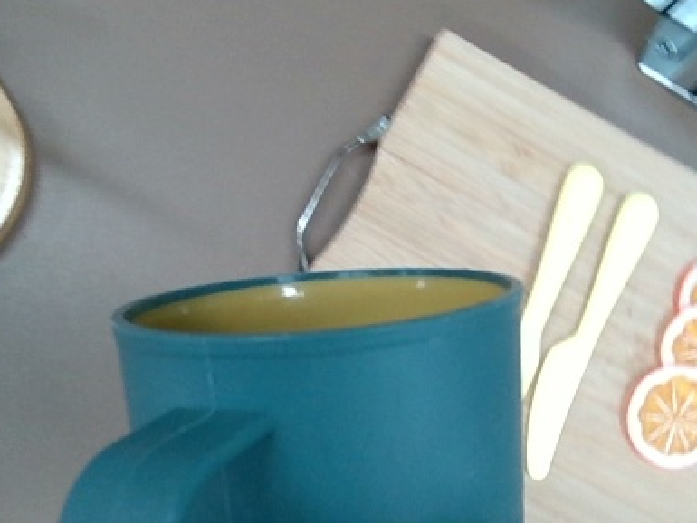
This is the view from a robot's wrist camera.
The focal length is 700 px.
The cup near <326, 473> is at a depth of 99 mm.
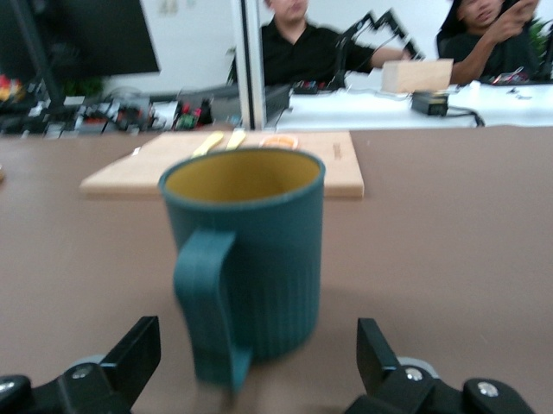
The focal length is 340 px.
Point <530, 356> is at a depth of 174 mm.
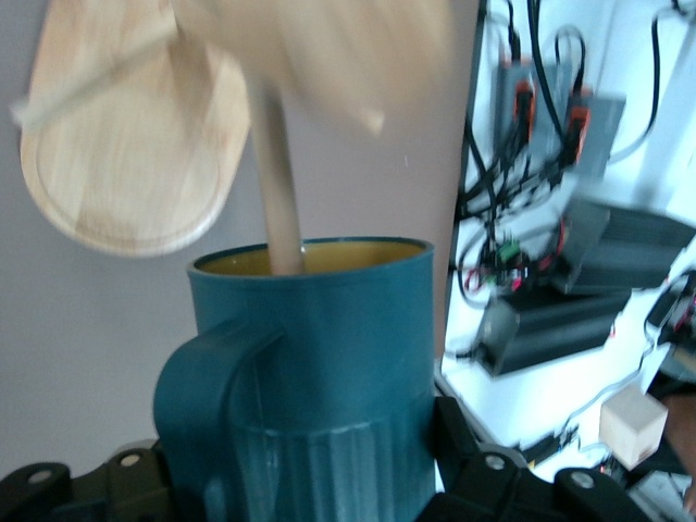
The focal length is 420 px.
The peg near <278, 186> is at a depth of 119 mm.
